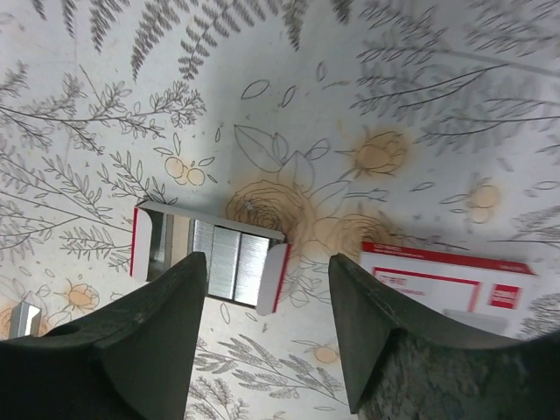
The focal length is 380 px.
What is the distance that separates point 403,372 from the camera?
6.9 centimetres

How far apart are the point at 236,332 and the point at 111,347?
140 millimetres

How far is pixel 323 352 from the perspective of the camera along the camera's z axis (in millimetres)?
193

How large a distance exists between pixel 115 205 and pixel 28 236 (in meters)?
0.058

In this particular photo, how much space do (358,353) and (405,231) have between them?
7.3 cm

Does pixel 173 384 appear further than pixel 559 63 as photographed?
No

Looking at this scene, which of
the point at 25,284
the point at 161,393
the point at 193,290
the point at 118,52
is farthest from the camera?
the point at 25,284

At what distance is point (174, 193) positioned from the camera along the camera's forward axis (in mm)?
170

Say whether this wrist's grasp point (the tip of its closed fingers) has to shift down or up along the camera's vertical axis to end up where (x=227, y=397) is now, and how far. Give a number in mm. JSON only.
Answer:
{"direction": "down", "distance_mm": 89}

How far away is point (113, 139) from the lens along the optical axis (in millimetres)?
165

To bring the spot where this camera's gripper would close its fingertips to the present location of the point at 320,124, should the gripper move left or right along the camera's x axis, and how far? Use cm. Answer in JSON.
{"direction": "right", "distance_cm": 2.1}

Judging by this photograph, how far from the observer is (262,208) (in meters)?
0.167

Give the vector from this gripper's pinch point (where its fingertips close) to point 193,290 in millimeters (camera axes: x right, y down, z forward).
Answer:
(-24, 7, -23)

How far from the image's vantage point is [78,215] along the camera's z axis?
0.600ft

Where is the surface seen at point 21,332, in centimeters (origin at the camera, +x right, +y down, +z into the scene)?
(-14.8, 7.0, 20.9)

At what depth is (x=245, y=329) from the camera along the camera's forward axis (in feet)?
0.639

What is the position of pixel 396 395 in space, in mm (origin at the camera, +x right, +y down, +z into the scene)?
(22, 36, 72)

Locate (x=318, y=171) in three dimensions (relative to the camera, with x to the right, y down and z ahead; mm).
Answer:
(16, -16, 157)

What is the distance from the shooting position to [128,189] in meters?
0.173

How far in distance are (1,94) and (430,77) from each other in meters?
0.180

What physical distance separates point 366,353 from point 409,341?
0.031m

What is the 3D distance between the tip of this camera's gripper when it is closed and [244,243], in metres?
0.019

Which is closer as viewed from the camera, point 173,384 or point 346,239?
point 173,384

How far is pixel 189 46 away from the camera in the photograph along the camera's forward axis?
145 mm

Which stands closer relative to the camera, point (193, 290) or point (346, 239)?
point (193, 290)

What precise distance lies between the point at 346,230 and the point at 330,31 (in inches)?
3.11

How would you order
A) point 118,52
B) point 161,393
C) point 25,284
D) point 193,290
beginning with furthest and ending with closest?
point 25,284 > point 118,52 > point 193,290 > point 161,393
